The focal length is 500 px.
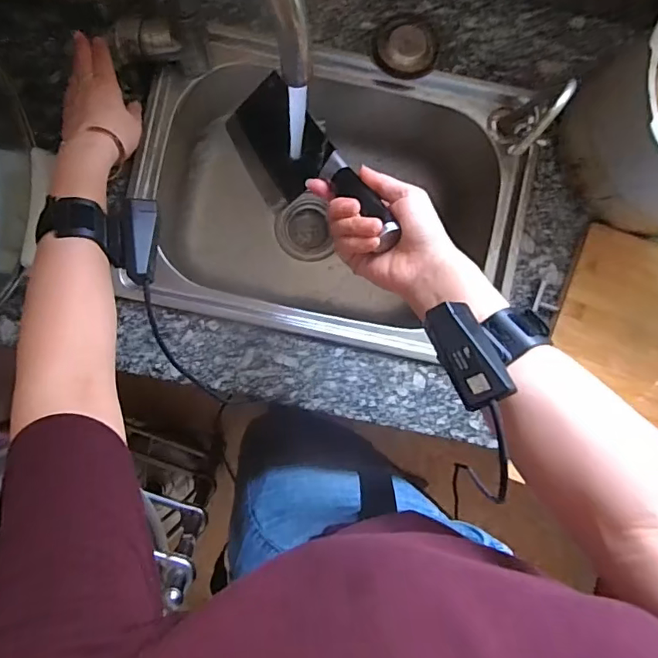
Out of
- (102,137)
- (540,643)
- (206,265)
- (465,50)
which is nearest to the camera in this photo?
(540,643)

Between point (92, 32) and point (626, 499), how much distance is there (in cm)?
68.8

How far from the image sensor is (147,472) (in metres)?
1.108

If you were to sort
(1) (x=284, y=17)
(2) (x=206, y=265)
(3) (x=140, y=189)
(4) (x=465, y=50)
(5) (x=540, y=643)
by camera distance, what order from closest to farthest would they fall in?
(5) (x=540, y=643)
(1) (x=284, y=17)
(3) (x=140, y=189)
(4) (x=465, y=50)
(2) (x=206, y=265)

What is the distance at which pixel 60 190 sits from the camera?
368 mm

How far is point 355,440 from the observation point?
92.8cm

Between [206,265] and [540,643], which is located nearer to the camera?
[540,643]

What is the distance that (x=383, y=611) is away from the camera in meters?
0.245

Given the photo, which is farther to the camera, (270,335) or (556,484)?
(270,335)

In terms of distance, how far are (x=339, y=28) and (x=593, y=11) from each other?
0.332 m

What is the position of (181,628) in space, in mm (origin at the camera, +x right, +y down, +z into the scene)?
(-70, 135, 219)

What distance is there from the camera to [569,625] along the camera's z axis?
0.258 m

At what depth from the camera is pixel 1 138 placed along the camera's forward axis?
20.63 inches

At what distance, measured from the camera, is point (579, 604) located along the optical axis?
0.280m

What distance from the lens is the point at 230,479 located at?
89.4 cm

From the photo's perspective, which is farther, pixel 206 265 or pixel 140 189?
pixel 206 265

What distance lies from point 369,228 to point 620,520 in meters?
0.252

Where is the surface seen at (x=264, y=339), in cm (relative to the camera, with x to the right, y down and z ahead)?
(-8.7, 1.1, 59.9)

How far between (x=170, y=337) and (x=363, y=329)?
23.7cm

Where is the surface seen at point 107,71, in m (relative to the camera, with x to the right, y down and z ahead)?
(-0.228, -0.260, 0.467)

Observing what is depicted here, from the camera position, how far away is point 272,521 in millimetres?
563

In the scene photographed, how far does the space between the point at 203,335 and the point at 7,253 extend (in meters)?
0.253

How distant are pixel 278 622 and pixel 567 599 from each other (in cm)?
15.1
